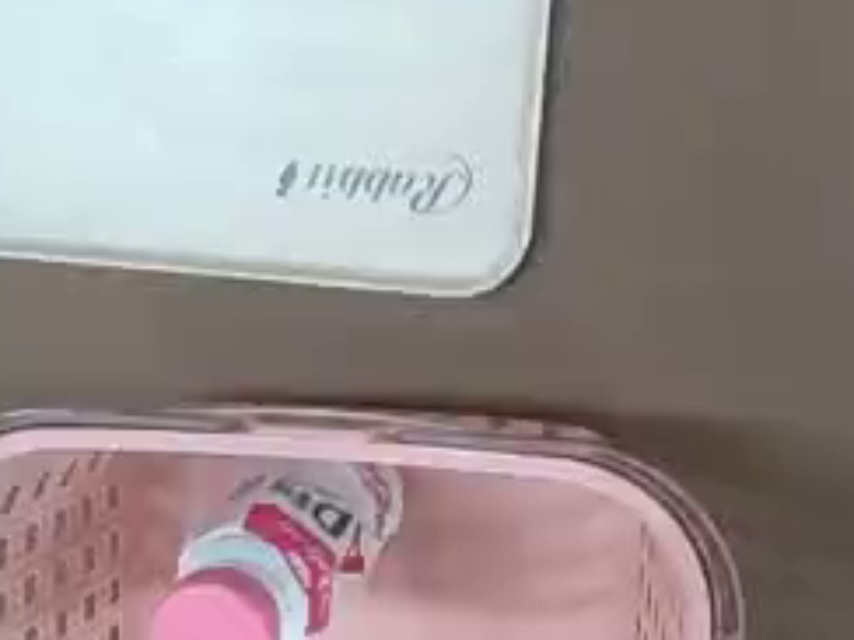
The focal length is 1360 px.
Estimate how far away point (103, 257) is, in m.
0.619
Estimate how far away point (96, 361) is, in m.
0.628
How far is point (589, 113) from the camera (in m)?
0.603
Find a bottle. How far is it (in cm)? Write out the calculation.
Pixel: (264, 575)
Endpoints: (222, 526), (327, 624)
Apparent span = √((327 − 222)² + (624 − 526)²) = 144 px
True span ≈ 5.1 cm
Distance from the camera = focal length × true span / apparent span = 1360 × 5.1 / 144 = 48.2 cm
